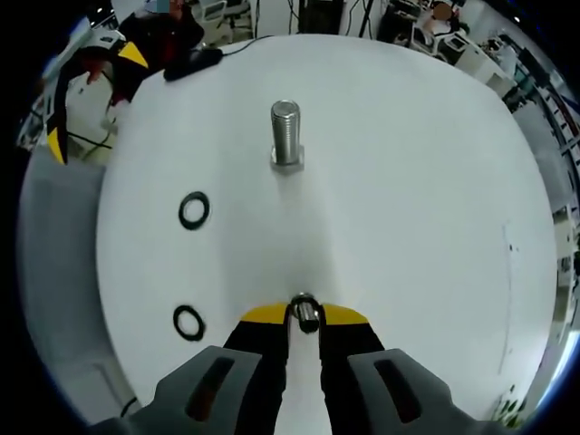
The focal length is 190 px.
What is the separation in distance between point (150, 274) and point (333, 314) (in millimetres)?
168

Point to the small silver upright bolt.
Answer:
(304, 314)

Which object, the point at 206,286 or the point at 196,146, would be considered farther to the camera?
the point at 196,146

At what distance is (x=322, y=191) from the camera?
163mm

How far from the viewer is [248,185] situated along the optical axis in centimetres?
16.4

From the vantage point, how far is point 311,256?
150mm

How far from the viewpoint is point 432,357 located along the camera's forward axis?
0.124 m

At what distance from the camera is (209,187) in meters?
0.163

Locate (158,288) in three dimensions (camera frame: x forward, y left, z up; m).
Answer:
(0.139, 0.131, -0.063)

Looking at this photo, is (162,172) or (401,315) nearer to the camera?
(401,315)

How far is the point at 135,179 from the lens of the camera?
16.6cm

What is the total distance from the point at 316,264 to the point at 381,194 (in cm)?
8.7

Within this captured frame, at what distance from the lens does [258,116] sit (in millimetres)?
183

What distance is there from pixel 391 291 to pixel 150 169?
0.277m

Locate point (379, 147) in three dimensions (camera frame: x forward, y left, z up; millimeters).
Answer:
(177, -86, 77)

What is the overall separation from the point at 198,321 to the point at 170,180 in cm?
13.9

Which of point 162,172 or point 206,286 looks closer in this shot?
point 206,286

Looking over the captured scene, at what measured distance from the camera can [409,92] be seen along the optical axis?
0.207m
